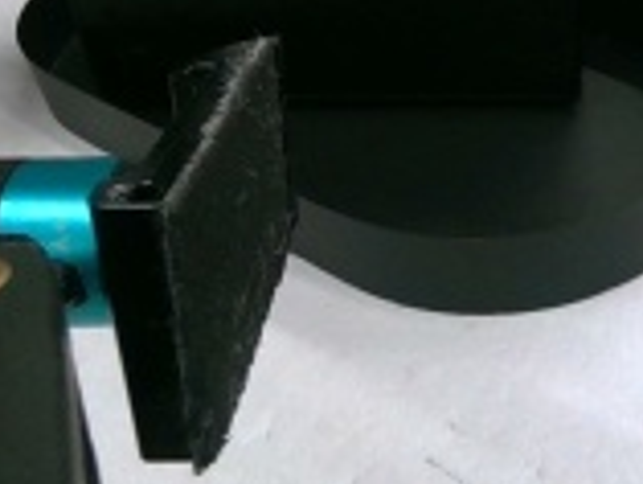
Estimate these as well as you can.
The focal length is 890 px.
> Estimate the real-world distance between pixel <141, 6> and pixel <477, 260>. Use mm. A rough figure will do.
176 mm.
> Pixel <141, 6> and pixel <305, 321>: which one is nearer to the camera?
Pixel <305, 321>.
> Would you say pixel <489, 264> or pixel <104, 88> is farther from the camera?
Pixel <104, 88>.
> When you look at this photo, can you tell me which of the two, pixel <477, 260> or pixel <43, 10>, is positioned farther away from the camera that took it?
Pixel <43, 10>.
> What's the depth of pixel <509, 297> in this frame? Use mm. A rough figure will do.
240 mm.
